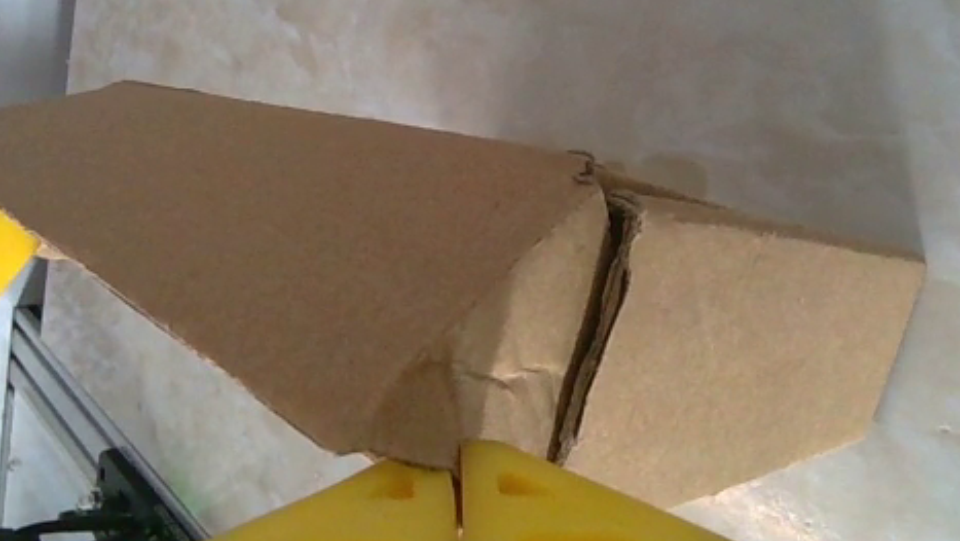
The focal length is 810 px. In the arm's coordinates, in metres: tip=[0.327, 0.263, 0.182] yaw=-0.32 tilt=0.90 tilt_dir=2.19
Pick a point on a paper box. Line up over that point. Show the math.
Paper box: at (288, 245)
Spot straight below the gripper: (637, 423)
Gap right in the picture: about -0.022 m
Gap up in the picture: about 0.028 m
Picture right, in the arm's axes = (cos(yaw), sin(yaw)) = (cos(-0.32), sin(-0.32)) = (0.949, -0.315)
Picture up, in the arm's axes = (-sin(yaw), cos(yaw)) = (0.315, 0.949)
Move = gap right * picture right + gap up * picture up = -0.022 * (0.949, -0.315) + 0.028 * (0.315, 0.949) = (-0.012, 0.034) m
Goal = tip + move = (0.327, 0.263) + (-0.012, 0.034) = (0.315, 0.297) m
Length of the move = sqrt((-0.012)^2 + 0.034^2) = 0.036 m
Already lined up (within 0.02 m)? 0.036 >= 0.02, so no
